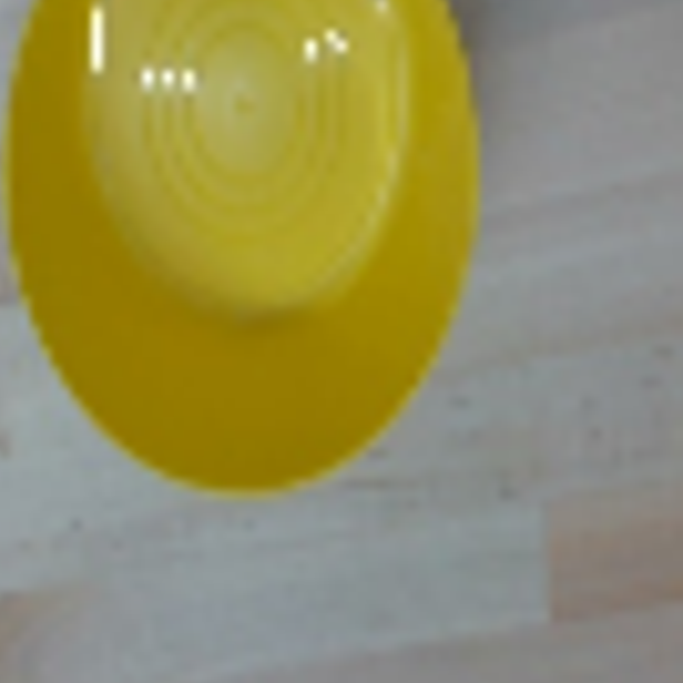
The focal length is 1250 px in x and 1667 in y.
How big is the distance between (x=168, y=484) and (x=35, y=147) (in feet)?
0.303

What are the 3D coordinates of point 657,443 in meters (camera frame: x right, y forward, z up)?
(0.093, 0.379, -0.023)

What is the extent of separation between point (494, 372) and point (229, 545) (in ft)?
0.292

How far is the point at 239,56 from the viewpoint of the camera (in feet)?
1.119

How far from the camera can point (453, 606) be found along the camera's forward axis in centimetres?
39.1

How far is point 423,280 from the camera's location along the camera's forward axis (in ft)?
1.113

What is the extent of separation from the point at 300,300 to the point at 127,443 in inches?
2.38

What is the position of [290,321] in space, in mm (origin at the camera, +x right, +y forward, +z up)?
(-14, 357, 4)

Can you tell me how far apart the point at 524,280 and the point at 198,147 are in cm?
9.7

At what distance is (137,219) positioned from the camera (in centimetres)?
34.8

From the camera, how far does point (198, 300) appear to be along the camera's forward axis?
0.354 metres

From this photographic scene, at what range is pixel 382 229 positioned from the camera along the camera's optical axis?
13.88 inches

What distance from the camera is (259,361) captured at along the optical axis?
0.353 m

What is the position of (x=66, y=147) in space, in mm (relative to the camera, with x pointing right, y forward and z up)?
(-74, 335, 39)

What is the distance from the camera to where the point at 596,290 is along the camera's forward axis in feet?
1.193

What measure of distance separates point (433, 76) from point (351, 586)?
0.123 m

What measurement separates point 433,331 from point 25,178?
0.360 feet

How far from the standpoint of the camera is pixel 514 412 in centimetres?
37.3
